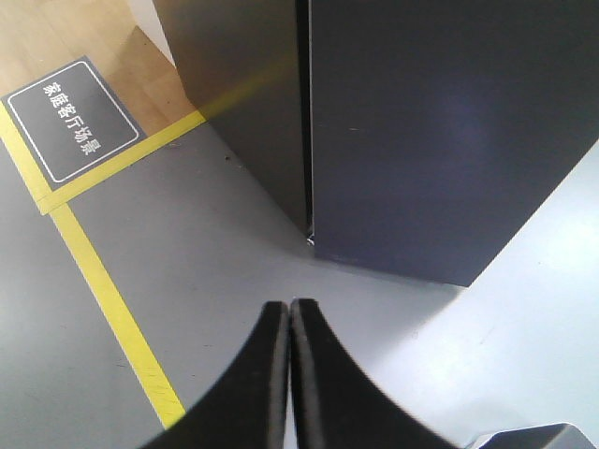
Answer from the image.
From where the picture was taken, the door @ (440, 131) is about 586 millimetres away.
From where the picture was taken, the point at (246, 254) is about 1191 millimetres away.
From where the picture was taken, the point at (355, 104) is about 619 millimetres away.
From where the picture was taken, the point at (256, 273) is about 1167 millimetres away.
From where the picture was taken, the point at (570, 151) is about 587 millimetres away.
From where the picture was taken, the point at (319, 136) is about 712 millimetres away.
